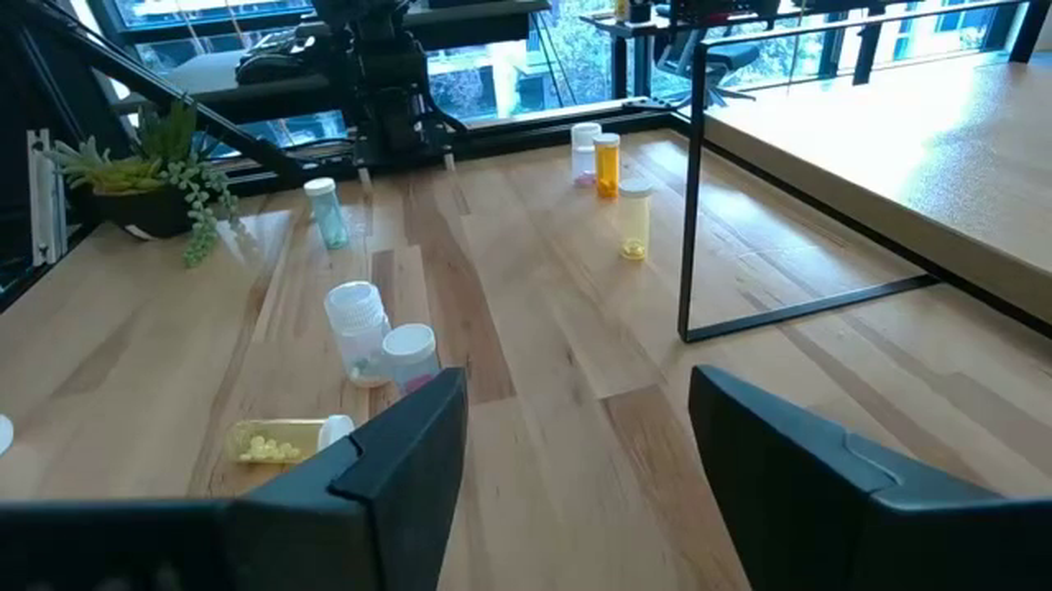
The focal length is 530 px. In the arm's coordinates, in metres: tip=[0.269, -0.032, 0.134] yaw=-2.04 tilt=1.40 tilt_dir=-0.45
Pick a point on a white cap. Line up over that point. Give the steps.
White cap: pixel (411, 339)
Going straight down, the gripper lands: below the picture
Error right in the picture ≈ -0.083 m
Error up in the picture ≈ 0.139 m
Picture right, in the arm's axes = (cos(yaw), sin(yaw)) = (cos(-2.04), sin(-2.04)) = (-0.452, -0.892)
Picture up, in the arm's axes = (-sin(yaw), cos(yaw)) = (0.892, -0.452)
Move = error right · picture right + error up · picture up = -0.083 · (-0.452, -0.892) + 0.139 · (0.892, -0.452) = (0.162, 0.011) m
Target = tip + move = (0.269, -0.032) + (0.162, 0.011) = (0.431, -0.021) m
Distance to move = √(0.162² + 0.011²) = 0.162 m
Lined up before moving (within 0.02 m)? 0.162 ≥ 0.02, so no
